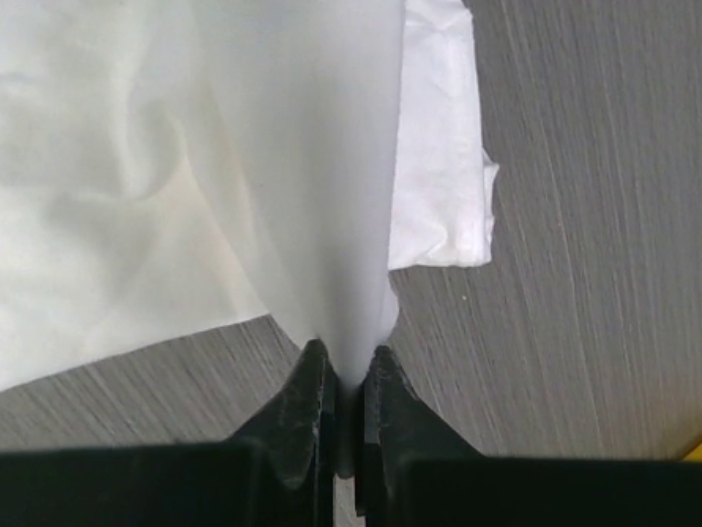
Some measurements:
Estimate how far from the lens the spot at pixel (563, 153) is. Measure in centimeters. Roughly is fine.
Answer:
30 centimeters.
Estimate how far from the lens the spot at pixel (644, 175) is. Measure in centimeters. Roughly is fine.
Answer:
33 centimeters.
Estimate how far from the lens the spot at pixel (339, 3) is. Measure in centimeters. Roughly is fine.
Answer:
17 centimeters.
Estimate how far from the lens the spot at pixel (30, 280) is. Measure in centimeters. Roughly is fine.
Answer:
19 centimeters.
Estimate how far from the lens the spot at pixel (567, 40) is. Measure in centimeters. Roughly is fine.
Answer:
28 centimeters.
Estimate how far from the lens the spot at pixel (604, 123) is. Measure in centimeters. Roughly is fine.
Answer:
30 centimeters.
